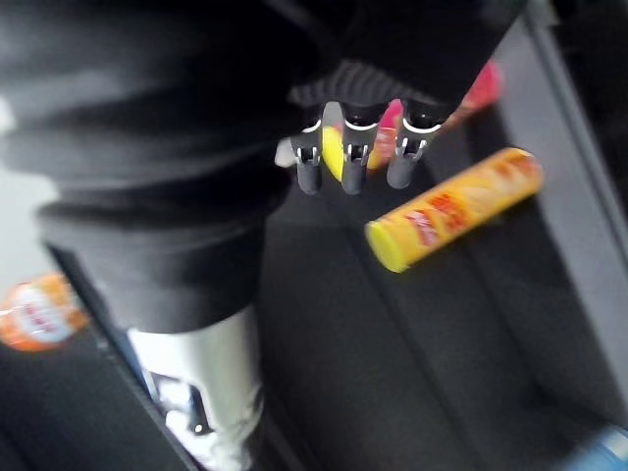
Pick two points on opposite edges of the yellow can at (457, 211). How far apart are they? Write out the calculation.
True span ≈ 5.8 cm
Edge pixels: (442, 182), (468, 230)
Span in pixels = √((468 - 442)² + (230 - 182)²) = 55 px
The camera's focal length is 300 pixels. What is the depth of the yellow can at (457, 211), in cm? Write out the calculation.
Distance = focal length · true span / span in pixels = 300 · 5.8 / 55 = 31.6 cm
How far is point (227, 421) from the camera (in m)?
0.108
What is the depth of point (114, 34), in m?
0.036
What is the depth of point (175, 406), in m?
0.095
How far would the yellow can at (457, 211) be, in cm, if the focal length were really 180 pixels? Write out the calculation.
Distance = focal length · true span / span in pixels = 180 · 5.8 / 55 = 19.0 cm
